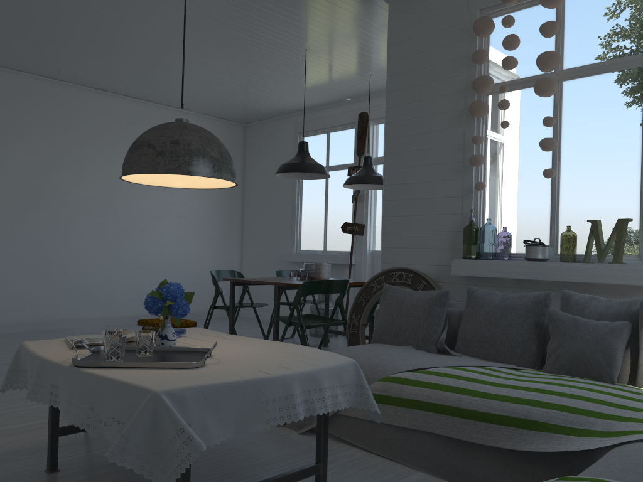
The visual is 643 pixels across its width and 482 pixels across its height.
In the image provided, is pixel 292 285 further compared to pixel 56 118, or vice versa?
pixel 56 118

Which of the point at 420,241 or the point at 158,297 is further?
the point at 420,241

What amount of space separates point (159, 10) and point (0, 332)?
496cm

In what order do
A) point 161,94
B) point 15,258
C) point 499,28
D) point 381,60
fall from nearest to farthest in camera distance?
point 499,28, point 381,60, point 15,258, point 161,94

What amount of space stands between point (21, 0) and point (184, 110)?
4178 mm

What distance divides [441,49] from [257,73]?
3.38 metres

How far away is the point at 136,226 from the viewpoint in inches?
359

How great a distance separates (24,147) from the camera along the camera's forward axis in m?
7.89

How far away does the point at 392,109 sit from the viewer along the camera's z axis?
5.24 metres

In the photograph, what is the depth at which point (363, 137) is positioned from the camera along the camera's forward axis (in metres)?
8.49

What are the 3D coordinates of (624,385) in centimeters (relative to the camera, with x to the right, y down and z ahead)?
(170, 75, 312)

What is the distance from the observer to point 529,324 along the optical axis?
373 centimetres

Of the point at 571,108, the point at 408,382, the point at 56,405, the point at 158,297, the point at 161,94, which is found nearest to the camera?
the point at 56,405

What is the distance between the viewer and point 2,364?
5729 mm

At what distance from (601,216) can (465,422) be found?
1.96 meters

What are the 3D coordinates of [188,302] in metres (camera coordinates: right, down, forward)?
(-0.68, 0.26, 2.85)

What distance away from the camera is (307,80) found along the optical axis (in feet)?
25.7

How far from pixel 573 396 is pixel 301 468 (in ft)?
4.78

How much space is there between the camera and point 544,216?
168 inches

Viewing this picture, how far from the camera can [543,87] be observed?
408 centimetres

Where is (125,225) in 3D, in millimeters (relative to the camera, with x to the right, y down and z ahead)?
(-3163, -411, 8973)

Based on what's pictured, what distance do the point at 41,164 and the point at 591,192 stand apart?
286 inches

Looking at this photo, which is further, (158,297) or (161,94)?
(161,94)
